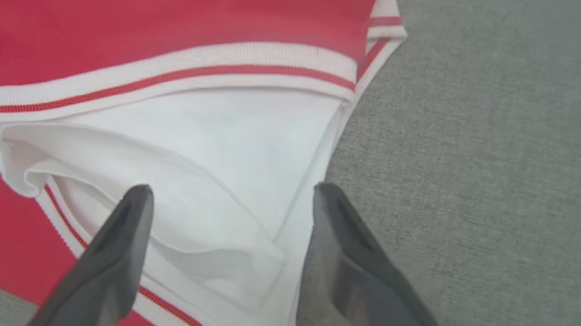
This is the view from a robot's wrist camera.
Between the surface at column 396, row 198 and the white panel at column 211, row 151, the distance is 3 in.
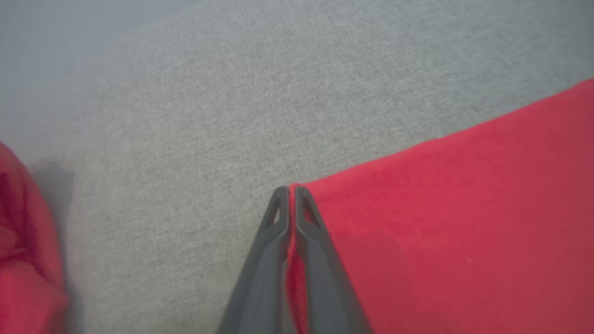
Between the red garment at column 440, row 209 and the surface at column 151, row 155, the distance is 6 in.
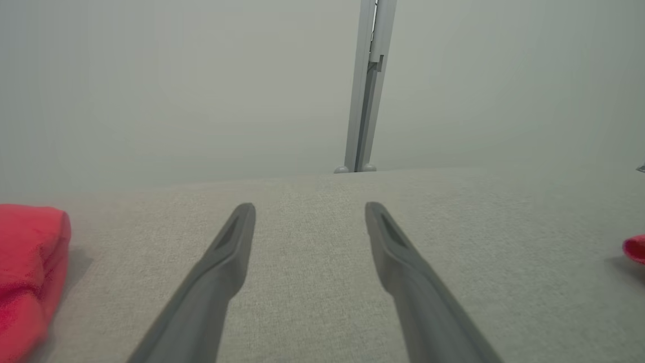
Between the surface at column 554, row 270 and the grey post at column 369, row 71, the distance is 20 in.
